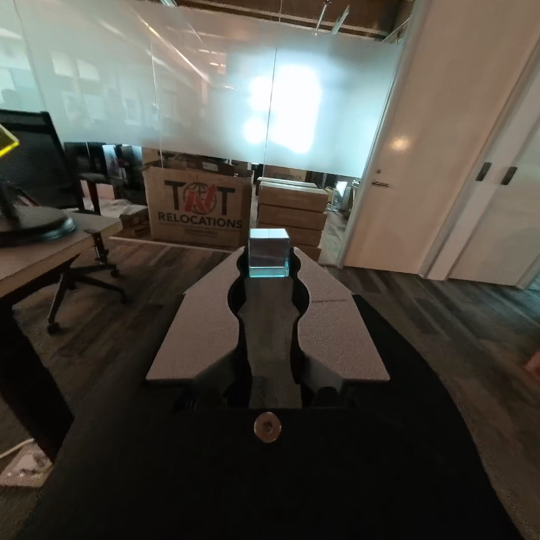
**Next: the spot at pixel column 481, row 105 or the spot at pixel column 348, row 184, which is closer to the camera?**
the spot at pixel column 481, row 105

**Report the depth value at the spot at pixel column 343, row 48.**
1.68 meters

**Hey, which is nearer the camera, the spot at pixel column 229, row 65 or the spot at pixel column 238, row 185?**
the spot at pixel column 229, row 65

